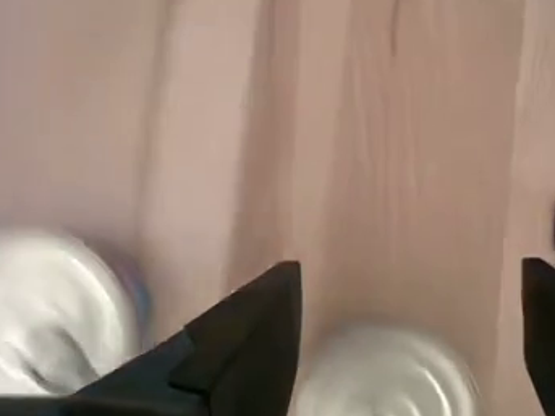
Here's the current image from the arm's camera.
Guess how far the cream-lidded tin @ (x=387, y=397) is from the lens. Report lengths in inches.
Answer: 8.5 in
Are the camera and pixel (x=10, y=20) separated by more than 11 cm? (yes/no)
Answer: Yes
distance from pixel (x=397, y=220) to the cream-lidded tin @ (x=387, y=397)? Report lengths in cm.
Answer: 8.5 cm
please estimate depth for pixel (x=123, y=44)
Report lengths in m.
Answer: 0.267 m
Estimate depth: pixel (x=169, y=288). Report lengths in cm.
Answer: 26.2 cm
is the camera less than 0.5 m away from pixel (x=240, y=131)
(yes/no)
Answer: Yes
